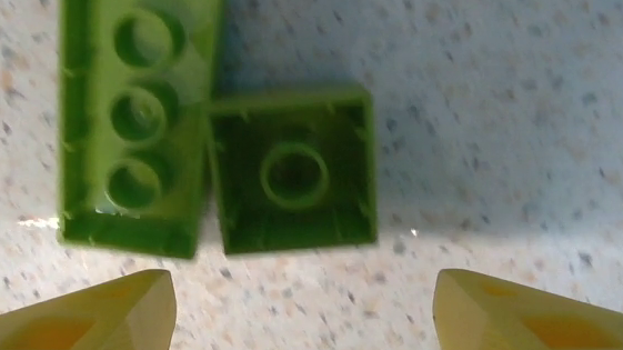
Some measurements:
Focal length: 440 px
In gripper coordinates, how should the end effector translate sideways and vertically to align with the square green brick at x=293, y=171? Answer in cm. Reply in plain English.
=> The sideways and vertical offset from the gripper's axis to the square green brick at x=293, y=171 is 0.2 centimeters to the left and 2.3 centimeters up.
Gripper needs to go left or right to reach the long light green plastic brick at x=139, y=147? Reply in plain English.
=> For the long light green plastic brick at x=139, y=147, it's left.
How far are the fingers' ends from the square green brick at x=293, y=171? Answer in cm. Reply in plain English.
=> Something like 2.6 centimeters.
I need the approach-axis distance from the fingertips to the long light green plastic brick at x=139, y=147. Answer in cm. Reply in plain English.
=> About 1.9 centimeters, forward only.
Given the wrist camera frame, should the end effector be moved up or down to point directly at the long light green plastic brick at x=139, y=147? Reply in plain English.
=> Move the hand up.
